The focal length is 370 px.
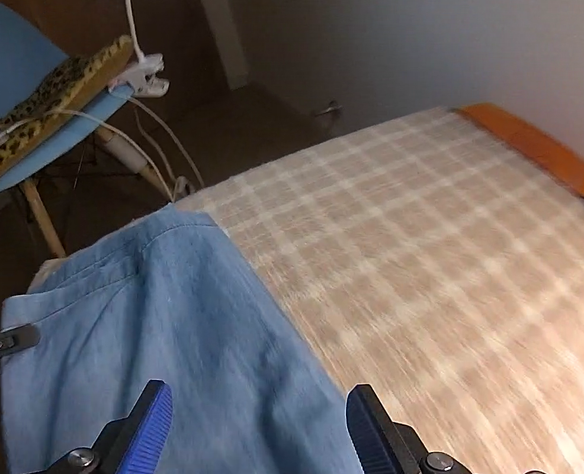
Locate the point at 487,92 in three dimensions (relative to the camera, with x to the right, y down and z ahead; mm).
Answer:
(252, -193, 397)

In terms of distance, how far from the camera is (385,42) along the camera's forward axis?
52.7 cm

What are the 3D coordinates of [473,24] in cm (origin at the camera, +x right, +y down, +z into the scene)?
(22.2, -26.3, 34.9)

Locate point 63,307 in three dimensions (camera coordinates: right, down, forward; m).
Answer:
(-0.197, 0.056, 0.269)

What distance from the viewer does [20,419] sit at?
188 mm

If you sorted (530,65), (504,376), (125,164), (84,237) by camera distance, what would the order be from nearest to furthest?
1. (504,376)
2. (530,65)
3. (125,164)
4. (84,237)

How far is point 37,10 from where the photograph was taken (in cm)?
87.5

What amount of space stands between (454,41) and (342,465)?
0.480m

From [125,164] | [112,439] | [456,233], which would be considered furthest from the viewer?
[125,164]

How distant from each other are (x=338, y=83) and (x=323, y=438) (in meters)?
0.757

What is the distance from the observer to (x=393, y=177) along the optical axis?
317 mm

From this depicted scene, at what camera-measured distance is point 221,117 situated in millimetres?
1249

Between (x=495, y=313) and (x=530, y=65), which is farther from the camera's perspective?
(x=530, y=65)

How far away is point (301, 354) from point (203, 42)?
1.508 meters

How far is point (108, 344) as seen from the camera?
8.98 inches

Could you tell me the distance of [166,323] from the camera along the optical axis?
231 millimetres

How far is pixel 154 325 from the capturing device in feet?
0.758

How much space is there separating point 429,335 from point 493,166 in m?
0.193

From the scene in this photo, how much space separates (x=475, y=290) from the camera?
22.4cm

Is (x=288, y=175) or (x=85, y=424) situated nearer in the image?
(x=85, y=424)

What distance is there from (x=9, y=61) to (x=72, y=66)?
0.194m

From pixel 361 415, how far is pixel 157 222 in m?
0.281

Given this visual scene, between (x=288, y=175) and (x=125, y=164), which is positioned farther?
(x=125, y=164)
